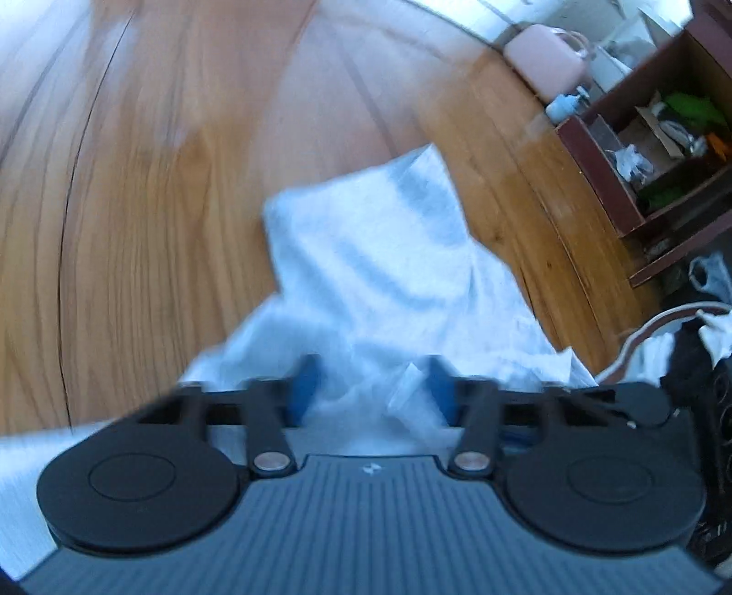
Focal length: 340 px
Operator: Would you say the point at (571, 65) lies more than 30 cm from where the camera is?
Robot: Yes
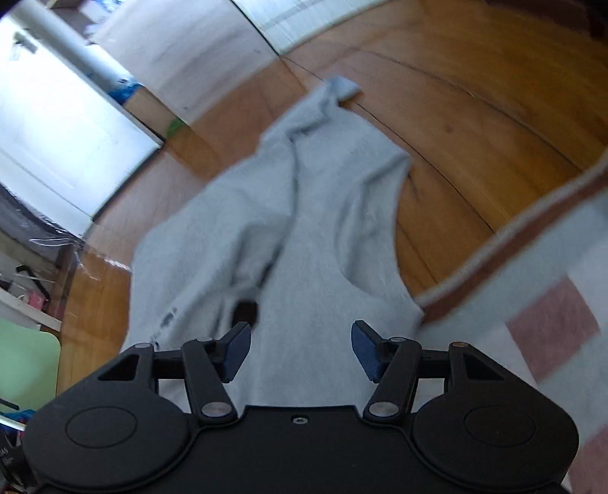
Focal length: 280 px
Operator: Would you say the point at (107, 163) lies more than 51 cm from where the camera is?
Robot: Yes
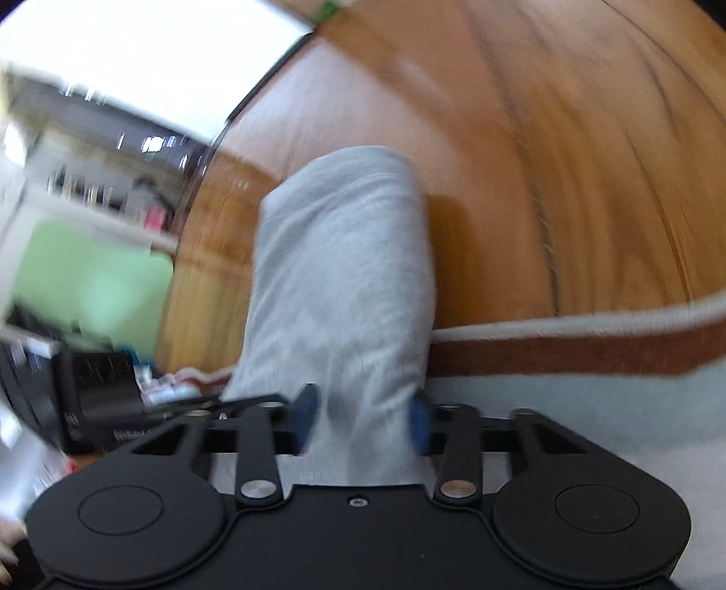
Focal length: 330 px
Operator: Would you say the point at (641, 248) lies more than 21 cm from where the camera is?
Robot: No
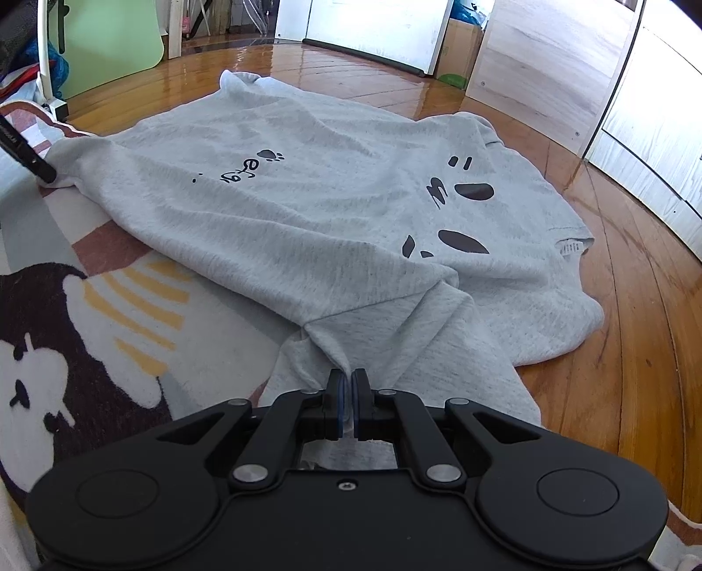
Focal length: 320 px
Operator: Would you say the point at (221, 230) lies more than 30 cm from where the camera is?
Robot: No
